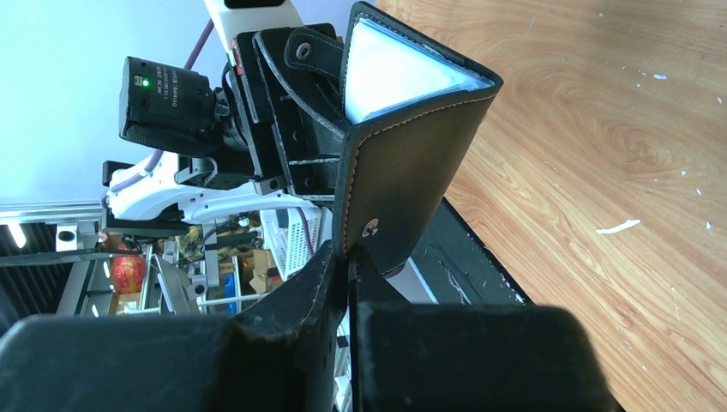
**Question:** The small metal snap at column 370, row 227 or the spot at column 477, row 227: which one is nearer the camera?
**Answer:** The small metal snap at column 370, row 227 is nearer the lens.

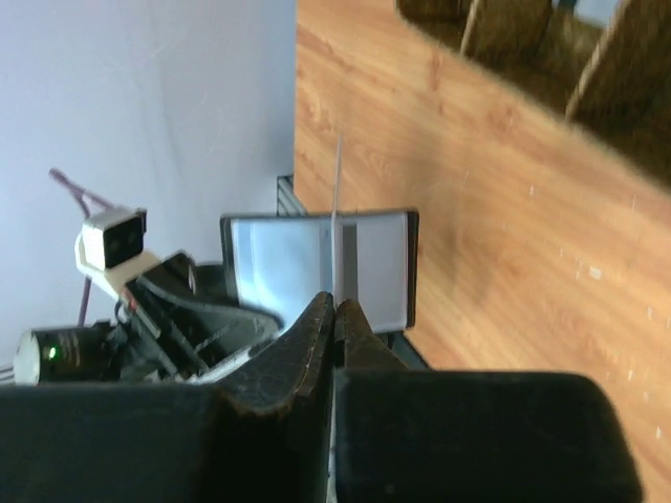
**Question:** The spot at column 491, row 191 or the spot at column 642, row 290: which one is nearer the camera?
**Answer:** The spot at column 642, row 290 is nearer the lens.

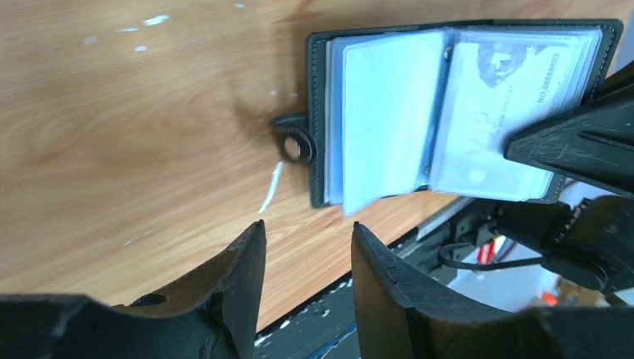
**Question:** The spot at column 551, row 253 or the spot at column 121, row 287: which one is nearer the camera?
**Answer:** The spot at column 121, row 287 is nearer the lens.

